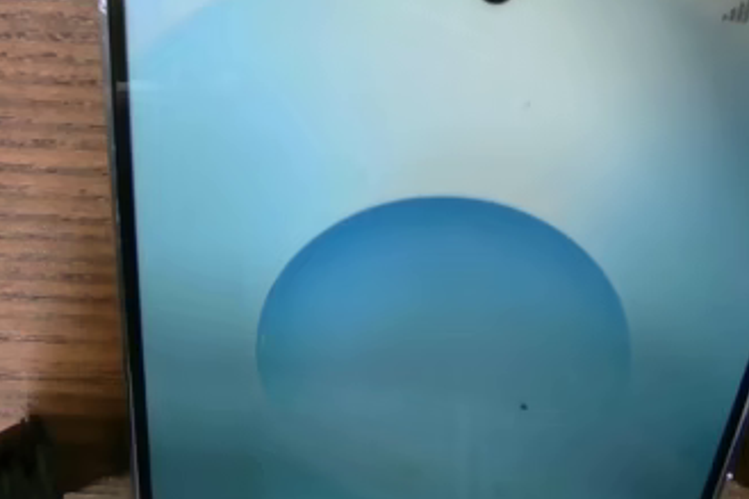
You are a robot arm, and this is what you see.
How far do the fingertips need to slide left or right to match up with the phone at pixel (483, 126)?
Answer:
Right 7 mm.
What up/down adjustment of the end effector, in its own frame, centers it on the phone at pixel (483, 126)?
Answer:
Up 48 mm.
